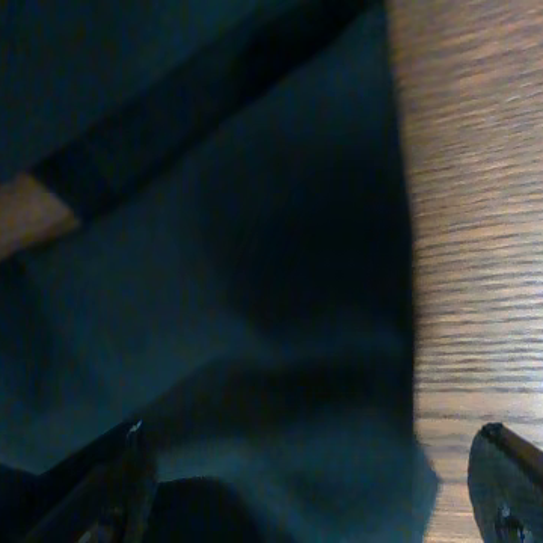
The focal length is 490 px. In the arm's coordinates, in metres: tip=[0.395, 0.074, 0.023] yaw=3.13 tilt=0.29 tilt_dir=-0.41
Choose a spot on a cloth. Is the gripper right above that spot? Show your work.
Cloth: pixel (216, 308)
Spot straight below the gripper: (343, 371)
Offset right in the picture ~ -0.033 m
Offset up in the picture ~ 0.014 m
Picture right, in the arm's axes = (cos(yaw), sin(yaw)) = (cos(3.13), sin(3.13)) = (-1.000, 0.012)
Picture up, in the arm's axes = (-sin(yaw), cos(yaw)) = (-0.012, -1.000)
Move = offset right * picture right + offset up * picture up = -0.033 * (-1.000, 0.012) + 0.014 * (-0.012, -1.000) = (0.033, -0.014) m
Goal = tip + move = (0.395, 0.074) + (0.033, -0.014) = (0.428, 0.060) m
Distance to move = sqrt(0.033**2 + (-0.014)**2) = 0.036 m
Lined up (within 0.02 m)? 0.036 >= 0.02, so no
